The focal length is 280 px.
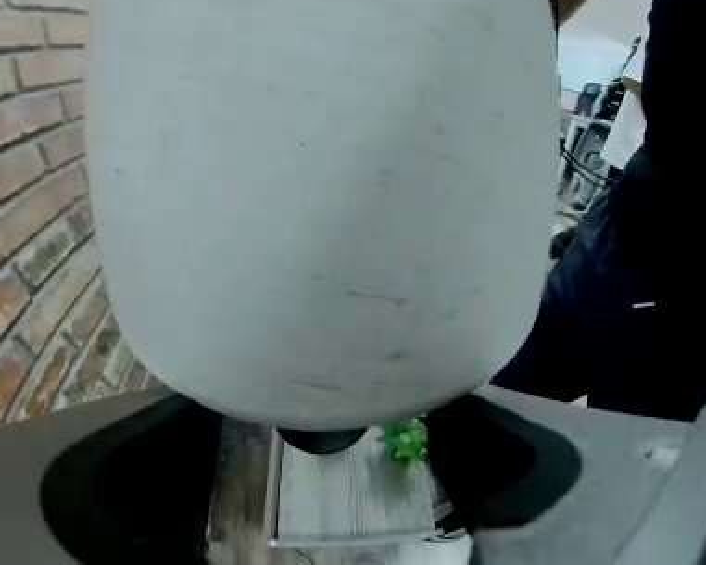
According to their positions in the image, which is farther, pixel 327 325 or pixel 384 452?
pixel 384 452

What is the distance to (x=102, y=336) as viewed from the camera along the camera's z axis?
0.373 meters

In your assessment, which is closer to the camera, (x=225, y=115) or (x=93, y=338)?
(x=225, y=115)

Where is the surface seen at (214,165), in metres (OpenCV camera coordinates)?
(-0.019, -0.016, 0.034)

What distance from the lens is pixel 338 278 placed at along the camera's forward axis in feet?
0.138

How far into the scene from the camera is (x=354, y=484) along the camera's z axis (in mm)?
497

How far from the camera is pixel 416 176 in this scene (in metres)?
0.037

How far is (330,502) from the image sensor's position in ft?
1.538

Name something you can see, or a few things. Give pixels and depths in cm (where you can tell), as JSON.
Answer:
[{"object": "lamp", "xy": [323, 438]}, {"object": "white shade", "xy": [327, 99], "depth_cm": 3.1}]

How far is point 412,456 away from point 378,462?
98 mm

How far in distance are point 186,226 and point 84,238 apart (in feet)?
1.620

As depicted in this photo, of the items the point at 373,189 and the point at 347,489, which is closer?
the point at 373,189

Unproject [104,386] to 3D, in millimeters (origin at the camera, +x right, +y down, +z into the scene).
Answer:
(-410, 191, 367)

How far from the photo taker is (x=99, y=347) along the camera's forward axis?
36.3cm

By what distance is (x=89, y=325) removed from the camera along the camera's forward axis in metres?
0.343

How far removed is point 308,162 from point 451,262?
27mm

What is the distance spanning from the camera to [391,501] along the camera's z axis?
1.564ft
